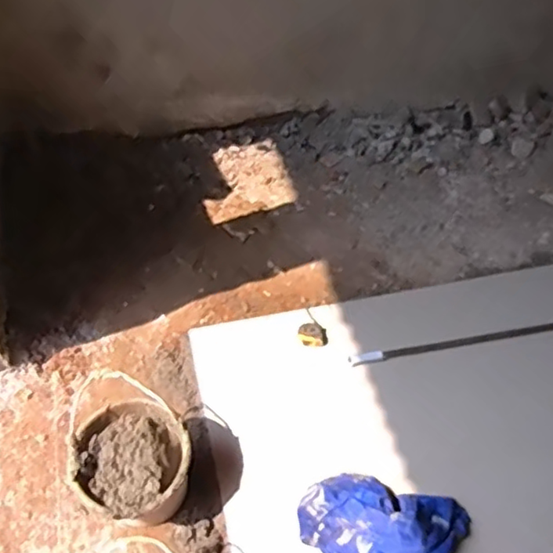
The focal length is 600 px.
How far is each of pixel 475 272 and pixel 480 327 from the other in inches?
10.90

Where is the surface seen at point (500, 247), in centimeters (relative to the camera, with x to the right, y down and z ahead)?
(76.8, -9.7, 207.0)

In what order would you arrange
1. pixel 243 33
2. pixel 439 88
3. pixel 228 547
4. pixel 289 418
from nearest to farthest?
1. pixel 228 547
2. pixel 289 418
3. pixel 243 33
4. pixel 439 88

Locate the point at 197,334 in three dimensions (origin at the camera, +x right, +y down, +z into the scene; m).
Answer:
(-0.233, 0.174, 1.795)

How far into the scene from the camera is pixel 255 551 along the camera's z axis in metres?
1.318

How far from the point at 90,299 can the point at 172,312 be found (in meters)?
0.278

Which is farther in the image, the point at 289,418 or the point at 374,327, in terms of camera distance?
the point at 374,327

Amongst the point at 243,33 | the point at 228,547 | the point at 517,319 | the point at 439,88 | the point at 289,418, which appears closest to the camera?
the point at 228,547

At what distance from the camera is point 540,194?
227.8 centimetres

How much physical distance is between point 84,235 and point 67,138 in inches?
14.62

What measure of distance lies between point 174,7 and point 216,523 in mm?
1696

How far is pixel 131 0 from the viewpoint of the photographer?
2146 mm

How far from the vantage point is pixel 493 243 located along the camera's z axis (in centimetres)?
207.6

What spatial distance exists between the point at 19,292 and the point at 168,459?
894 mm

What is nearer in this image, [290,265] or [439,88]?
[290,265]

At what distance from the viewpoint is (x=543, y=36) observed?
8.088 feet

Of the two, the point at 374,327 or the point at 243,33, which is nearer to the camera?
the point at 374,327

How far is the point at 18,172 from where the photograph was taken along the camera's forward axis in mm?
2082

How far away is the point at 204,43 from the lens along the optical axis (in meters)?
2.251

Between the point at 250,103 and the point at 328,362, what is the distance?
1.176 m

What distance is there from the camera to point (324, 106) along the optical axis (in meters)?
2.469

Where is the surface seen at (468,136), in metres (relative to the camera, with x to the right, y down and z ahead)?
(0.777, -0.558, 2.498)

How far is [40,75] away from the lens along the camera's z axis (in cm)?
190.0
